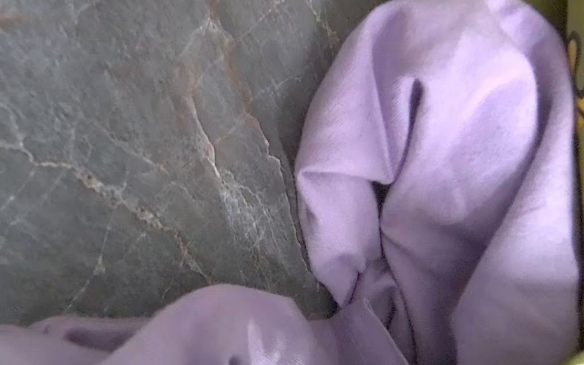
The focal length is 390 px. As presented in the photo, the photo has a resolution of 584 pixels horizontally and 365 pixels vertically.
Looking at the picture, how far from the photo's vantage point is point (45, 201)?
0.264 ft

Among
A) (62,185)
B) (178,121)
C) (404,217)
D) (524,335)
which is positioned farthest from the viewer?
(404,217)

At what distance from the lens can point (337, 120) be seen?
12.4cm

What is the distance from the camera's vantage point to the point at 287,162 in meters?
0.138

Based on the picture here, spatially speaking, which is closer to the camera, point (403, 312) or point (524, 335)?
point (524, 335)

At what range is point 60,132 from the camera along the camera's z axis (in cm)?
8.2

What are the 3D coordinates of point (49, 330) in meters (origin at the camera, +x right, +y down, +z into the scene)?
(-0.056, 0.032, 0.081)

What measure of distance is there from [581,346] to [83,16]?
163 millimetres

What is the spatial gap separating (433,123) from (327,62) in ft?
0.149

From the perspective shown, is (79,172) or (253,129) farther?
(253,129)

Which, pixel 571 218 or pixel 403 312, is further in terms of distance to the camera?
pixel 403 312

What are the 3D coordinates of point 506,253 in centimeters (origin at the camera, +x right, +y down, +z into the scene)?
(6.3, 2.0, 12.7)

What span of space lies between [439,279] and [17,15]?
0.491ft

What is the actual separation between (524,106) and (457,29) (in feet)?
0.102

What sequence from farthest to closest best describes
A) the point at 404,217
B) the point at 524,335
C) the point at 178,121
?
1. the point at 404,217
2. the point at 524,335
3. the point at 178,121

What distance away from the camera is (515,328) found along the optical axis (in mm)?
126

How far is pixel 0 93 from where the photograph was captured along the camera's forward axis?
73mm

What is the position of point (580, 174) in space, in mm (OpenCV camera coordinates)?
(81, -2, 126)

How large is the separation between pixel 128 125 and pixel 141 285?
1.59 inches

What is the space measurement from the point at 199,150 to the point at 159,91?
1.9 centimetres

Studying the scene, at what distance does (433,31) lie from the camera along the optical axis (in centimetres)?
11.9

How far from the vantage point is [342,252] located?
0.142 m

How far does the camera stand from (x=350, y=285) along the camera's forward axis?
15.4 centimetres
